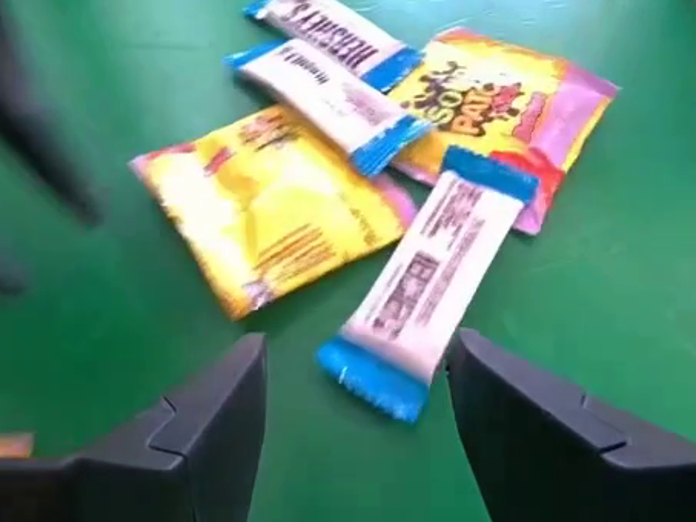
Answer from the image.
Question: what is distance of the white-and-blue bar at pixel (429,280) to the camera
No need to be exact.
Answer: 154 mm or so.

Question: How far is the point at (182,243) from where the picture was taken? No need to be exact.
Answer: It's roughly 173 mm from the lens.

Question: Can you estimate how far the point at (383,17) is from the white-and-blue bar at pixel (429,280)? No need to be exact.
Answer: I'd say 145 mm.

